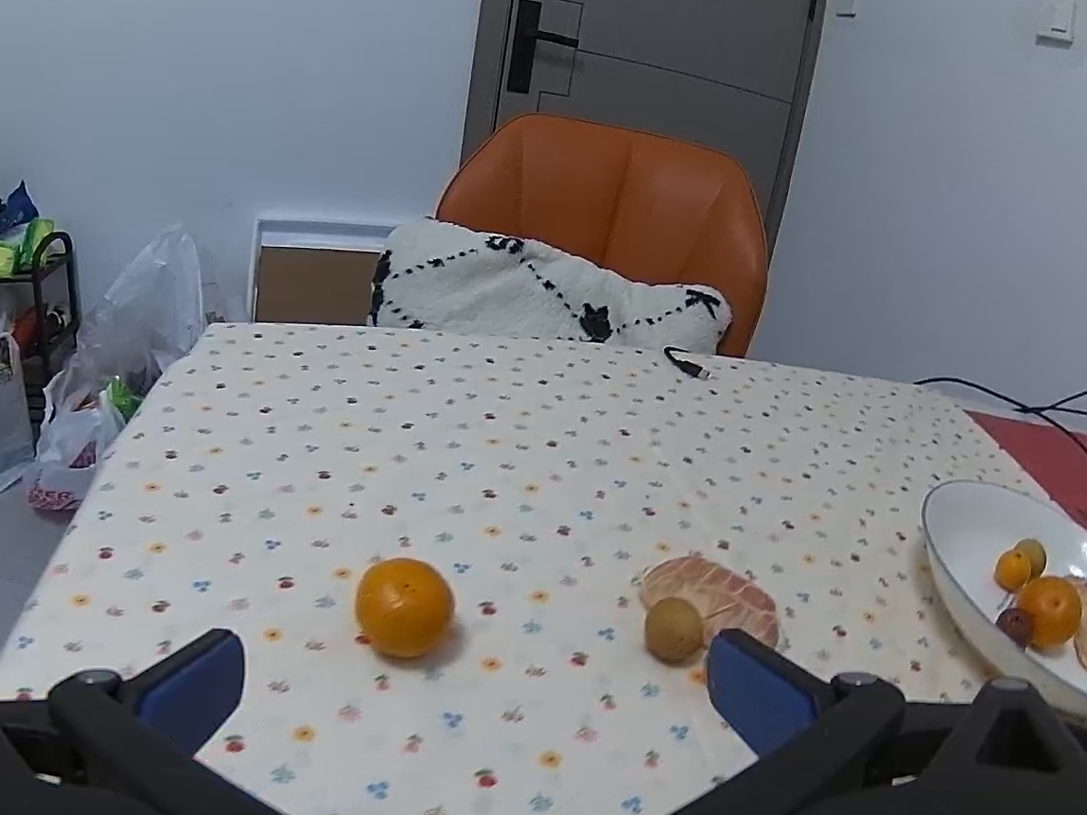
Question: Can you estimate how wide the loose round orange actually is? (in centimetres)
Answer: Around 3.8 cm.

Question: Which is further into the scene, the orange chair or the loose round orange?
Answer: The orange chair.

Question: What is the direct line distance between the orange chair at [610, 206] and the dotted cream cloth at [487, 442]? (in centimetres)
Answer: Around 68.5 cm.

